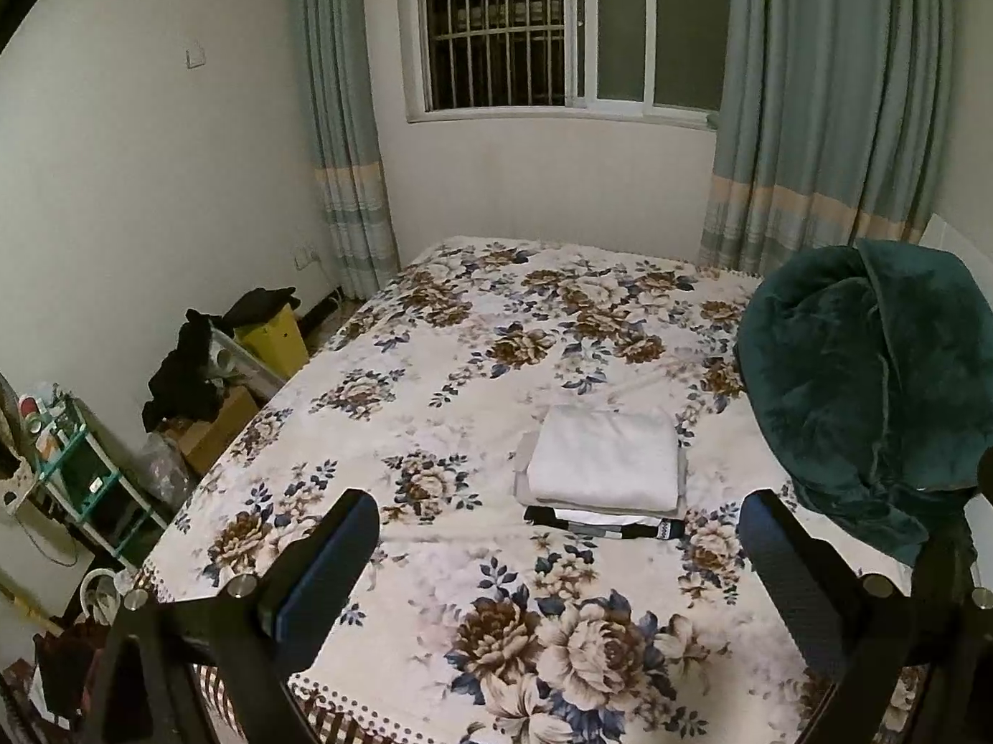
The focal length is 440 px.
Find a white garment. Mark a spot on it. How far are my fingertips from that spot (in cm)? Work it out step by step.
Where the fingertips would meet: pixel (552, 480), depth ~ 13.1 cm
White garment: pixel (590, 459), depth ~ 77.1 cm
Forward = object depth - fingertip depth = 77.1 - 13.1 = 64.0 cm
Right of the fingertips ~ 6.8 cm
Down from the fingertips ~ 13.3 cm
Straight-line distance = sqrt(forward**2 + right**2 + down**2) = sqrt(64.0**2 + 6.8**2 + 13.3**2) = 65.7 cm
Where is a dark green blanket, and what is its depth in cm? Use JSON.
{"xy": [874, 359], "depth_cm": 85.7}
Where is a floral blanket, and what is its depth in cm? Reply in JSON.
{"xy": [523, 664], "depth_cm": 61.2}
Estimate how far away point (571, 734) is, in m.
0.51
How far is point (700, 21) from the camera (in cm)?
127.1
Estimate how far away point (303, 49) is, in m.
1.50
